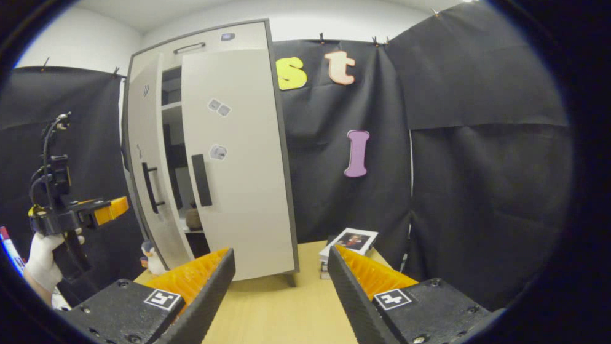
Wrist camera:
[request] The spot at pixel (392, 163) — depth in millimeters?
[reply] 1109
[request] The light wooden desk at (277, 316) — depth in millimeters?
[reply] 457
[request] The shoe cabinet at (243, 193) — depth in millimeters?
[reply] 491
[request] The spot at pixel (238, 167) — depth in millimeters?
[reply] 475
[request] The spot at pixel (310, 316) — depth in millimeters?
[reply] 457
